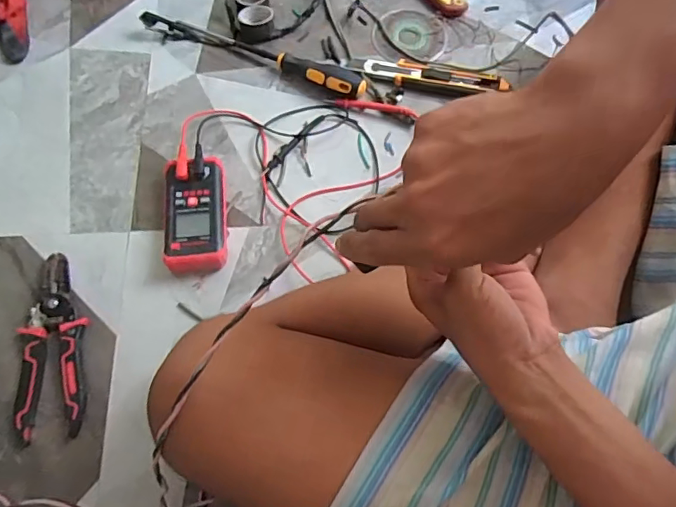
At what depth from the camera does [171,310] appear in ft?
1.62

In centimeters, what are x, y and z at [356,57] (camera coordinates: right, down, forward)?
(2.3, -24.1, 61.9)

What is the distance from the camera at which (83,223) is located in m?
0.53

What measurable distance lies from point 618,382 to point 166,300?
396 millimetres

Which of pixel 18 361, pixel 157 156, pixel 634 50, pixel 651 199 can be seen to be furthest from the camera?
pixel 157 156

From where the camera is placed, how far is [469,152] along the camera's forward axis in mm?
227

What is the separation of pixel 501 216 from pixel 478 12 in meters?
0.53

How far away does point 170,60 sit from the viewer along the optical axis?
61.4cm

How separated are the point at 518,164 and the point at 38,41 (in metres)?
0.64

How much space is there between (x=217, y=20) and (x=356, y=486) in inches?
22.52

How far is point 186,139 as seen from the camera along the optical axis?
0.54m

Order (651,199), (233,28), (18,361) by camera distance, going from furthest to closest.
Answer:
1. (233,28)
2. (18,361)
3. (651,199)

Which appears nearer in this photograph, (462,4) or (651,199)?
(651,199)

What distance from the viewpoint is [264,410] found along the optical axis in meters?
0.32

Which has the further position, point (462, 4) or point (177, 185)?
point (462, 4)

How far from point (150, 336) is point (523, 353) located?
13.53 inches

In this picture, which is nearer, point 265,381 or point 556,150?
point 556,150

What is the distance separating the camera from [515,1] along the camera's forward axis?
666mm

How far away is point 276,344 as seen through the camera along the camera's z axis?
1.162ft

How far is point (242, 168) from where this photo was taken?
1.830 feet

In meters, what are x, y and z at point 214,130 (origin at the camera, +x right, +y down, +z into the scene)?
(-0.141, -0.141, 0.577)

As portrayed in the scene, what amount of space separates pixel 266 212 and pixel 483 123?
1.117 ft

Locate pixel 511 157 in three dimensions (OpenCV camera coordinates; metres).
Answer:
(0.075, -0.041, 0.218)
